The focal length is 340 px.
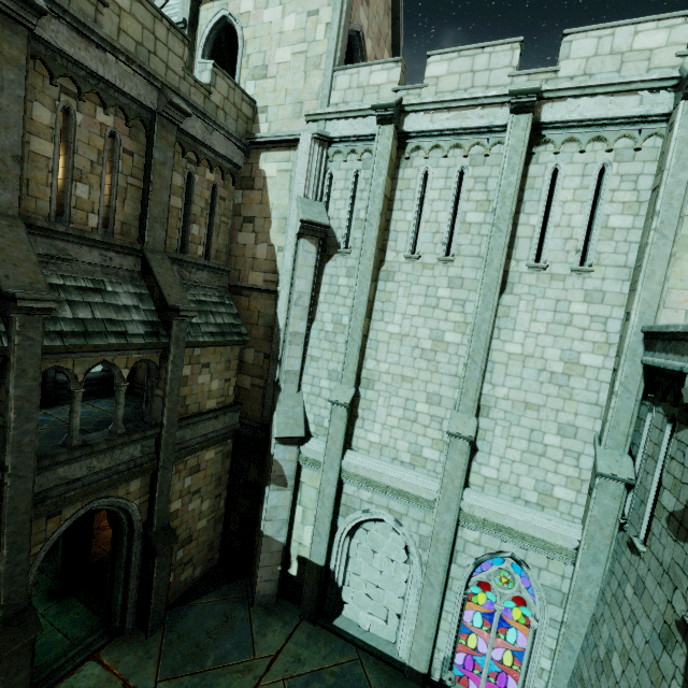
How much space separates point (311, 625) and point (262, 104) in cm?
1691

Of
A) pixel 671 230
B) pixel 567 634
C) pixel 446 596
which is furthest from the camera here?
pixel 446 596

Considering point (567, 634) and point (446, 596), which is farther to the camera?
point (446, 596)

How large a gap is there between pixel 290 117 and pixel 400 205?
4.89 metres

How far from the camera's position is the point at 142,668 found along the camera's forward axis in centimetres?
880

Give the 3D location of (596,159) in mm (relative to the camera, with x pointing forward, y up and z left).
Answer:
(8117, 4350, -5948)

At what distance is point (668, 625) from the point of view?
5301 millimetres

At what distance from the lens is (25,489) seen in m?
6.50

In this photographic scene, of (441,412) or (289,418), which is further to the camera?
(289,418)

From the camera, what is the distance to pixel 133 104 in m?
8.38

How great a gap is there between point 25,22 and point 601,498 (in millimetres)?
14689

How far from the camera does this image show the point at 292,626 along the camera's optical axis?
1055cm

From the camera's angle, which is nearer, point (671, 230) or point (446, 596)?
point (671, 230)

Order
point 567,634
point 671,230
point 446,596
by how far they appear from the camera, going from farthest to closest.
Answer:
1. point 446,596
2. point 567,634
3. point 671,230

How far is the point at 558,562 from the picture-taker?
8.16 m

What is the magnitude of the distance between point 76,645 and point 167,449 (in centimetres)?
573

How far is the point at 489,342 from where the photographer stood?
9.06 metres

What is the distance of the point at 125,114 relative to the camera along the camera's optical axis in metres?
8.28

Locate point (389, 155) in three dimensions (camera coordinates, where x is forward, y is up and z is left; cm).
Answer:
(954, 523, -127)

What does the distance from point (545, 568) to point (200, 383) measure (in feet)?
33.9

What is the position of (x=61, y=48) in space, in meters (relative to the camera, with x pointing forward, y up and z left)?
(6.84, 5.86, 5.61)

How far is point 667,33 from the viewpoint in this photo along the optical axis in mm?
7375

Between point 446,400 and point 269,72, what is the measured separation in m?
12.0
